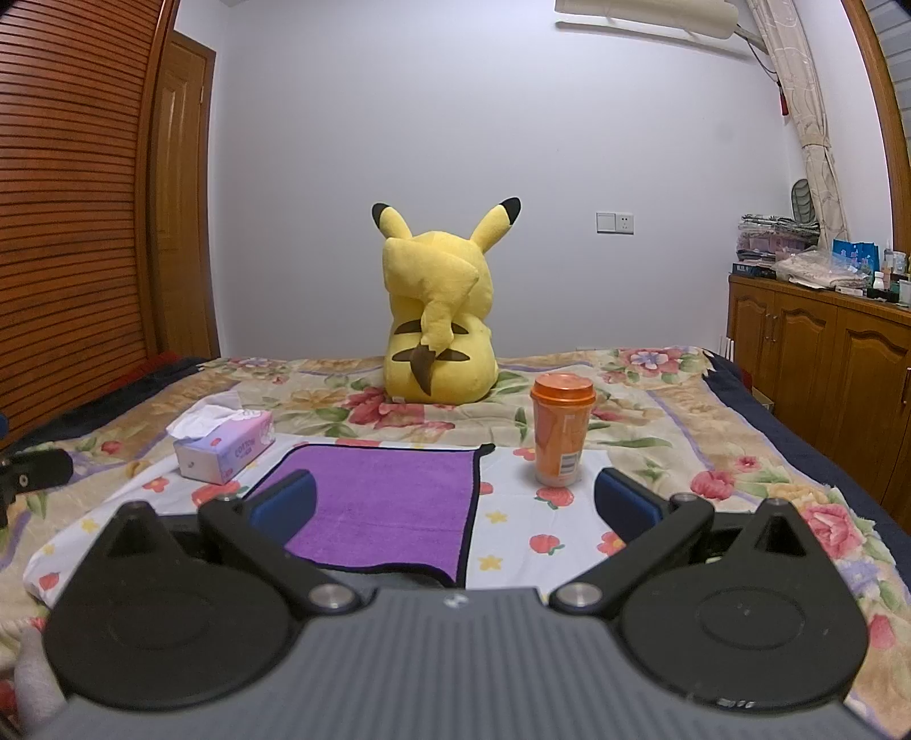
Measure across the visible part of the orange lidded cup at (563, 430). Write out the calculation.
True span ≈ 6.6 cm
Edges: (534, 430), (587, 430)
Apparent span = 587 − 534 = 53 px
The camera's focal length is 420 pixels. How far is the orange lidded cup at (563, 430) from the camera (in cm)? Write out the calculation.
Distance = focal length × true span / apparent span = 420 × 6.6 / 53 = 52.3 cm
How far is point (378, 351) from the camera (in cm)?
193.9
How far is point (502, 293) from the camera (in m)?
1.816
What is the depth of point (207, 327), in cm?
187.6
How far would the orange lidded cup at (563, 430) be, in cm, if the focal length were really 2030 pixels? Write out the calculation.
Distance = focal length × true span / apparent span = 2030 × 6.6 / 53 = 252.8 cm
